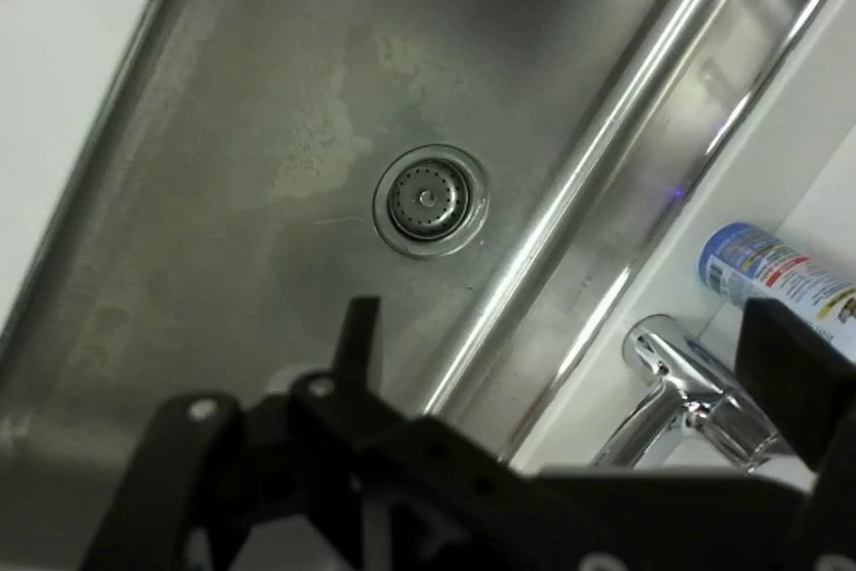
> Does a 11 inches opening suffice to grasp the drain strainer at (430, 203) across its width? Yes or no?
Yes.
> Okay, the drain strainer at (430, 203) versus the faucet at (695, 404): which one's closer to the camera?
faucet
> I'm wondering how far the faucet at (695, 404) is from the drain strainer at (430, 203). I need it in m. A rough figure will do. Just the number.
0.30
